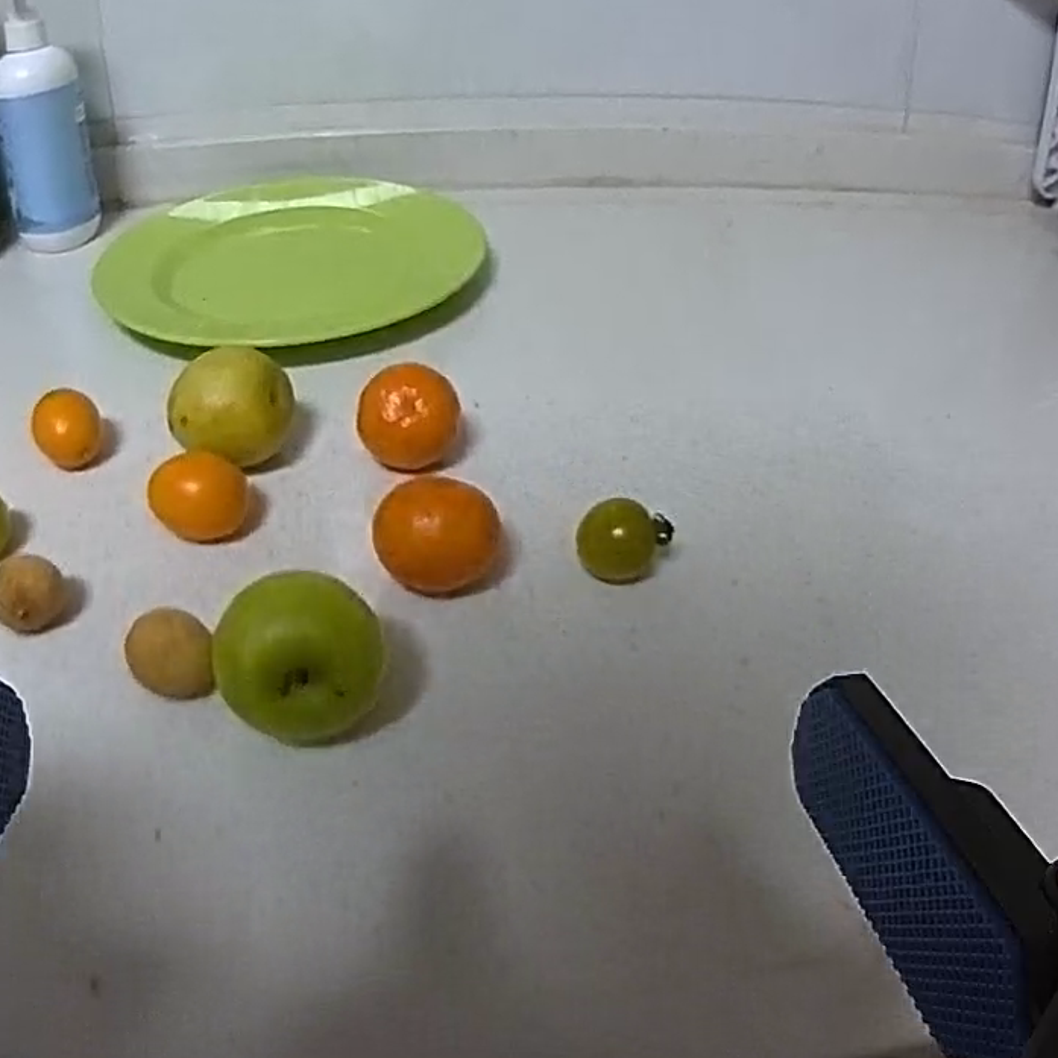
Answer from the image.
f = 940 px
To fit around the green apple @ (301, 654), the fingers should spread 4.8 centimeters.
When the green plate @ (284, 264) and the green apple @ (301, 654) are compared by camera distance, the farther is the green plate.
